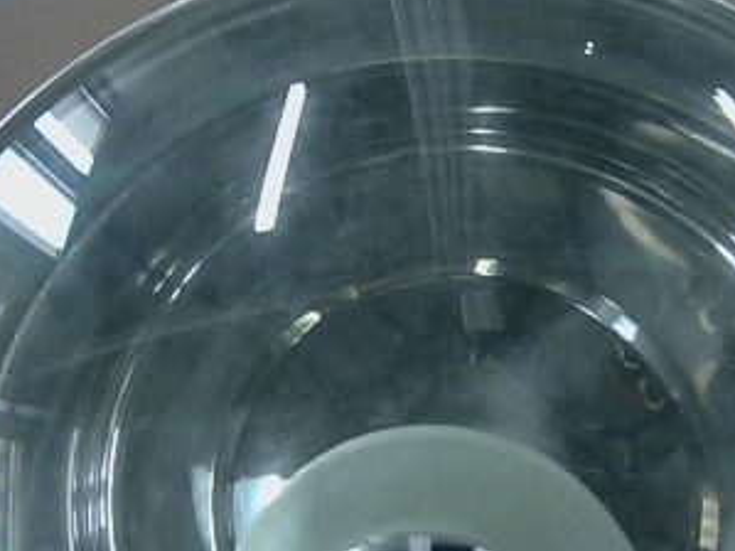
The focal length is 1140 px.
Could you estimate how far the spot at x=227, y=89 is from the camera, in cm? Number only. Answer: 22.3
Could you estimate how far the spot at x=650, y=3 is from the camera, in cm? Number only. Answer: 20.5
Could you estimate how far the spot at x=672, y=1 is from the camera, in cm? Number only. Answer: 20.3
